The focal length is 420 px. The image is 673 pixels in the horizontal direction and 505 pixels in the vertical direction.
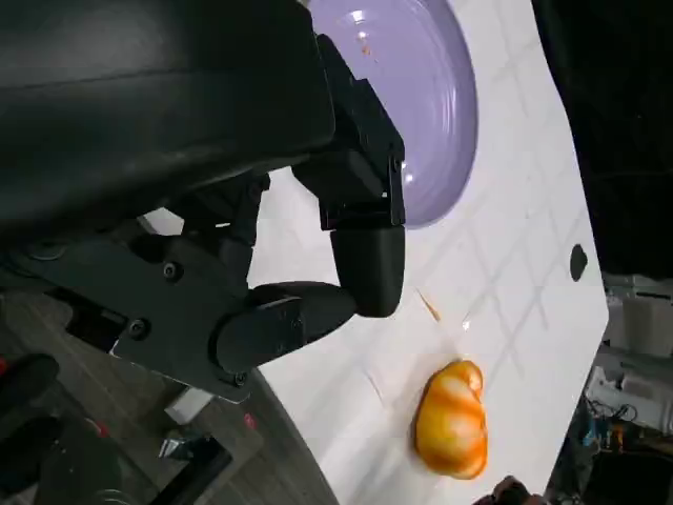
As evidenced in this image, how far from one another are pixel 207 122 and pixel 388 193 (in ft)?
0.228

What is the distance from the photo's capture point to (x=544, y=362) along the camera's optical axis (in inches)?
22.22

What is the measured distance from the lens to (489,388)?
0.472m

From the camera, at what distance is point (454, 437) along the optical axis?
35.8 centimetres

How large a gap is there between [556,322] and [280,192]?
0.486 metres

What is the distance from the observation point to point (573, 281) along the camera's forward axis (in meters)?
0.619

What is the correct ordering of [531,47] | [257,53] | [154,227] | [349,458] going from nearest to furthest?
[257,53]
[154,227]
[349,458]
[531,47]

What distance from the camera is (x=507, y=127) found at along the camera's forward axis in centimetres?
46.7

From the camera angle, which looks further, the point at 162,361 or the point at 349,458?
the point at 349,458

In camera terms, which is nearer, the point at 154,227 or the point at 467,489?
the point at 154,227

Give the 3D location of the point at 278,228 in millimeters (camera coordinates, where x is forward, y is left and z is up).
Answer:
(273, 42, 17)

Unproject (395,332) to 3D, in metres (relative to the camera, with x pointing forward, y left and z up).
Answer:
(0.361, -0.047, -0.069)

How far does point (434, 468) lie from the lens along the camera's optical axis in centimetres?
37.1

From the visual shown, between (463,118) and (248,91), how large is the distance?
340 millimetres

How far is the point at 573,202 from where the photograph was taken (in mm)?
603

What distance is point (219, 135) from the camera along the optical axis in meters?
0.066

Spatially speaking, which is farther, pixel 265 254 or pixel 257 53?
pixel 265 254

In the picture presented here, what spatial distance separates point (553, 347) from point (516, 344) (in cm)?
11.6

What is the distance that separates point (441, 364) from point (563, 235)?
310mm

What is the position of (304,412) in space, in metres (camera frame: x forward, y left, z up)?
(0.301, 0.027, -0.116)

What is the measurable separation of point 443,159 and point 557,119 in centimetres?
28.9

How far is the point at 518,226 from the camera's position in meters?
0.497

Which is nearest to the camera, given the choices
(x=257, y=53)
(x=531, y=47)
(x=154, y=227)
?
(x=257, y=53)
